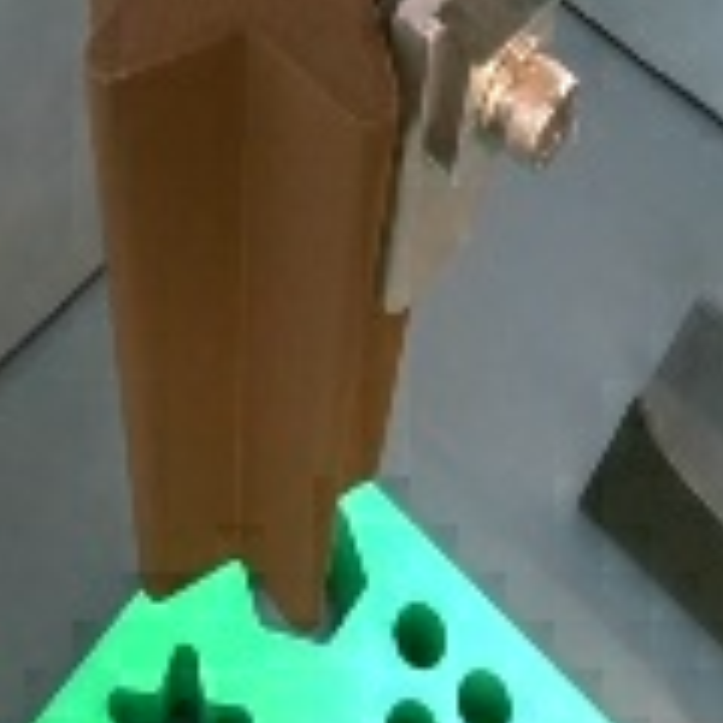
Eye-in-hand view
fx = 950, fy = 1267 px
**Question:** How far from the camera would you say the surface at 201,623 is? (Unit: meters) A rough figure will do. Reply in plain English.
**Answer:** Estimated at 0.38 metres.

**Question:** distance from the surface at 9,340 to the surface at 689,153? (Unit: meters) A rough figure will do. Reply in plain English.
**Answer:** I get 0.42 metres.

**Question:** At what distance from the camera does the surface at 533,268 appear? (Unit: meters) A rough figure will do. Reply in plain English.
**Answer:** Depth: 0.55 metres.

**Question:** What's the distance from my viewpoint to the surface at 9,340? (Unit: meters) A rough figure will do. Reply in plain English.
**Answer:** The camera is 0.47 metres from the surface at 9,340.

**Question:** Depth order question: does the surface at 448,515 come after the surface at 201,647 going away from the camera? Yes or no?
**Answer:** yes

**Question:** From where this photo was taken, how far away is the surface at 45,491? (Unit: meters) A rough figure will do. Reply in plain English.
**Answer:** I'd say 0.44 metres.

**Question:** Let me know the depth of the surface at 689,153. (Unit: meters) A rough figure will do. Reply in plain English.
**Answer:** It's about 0.61 metres away.

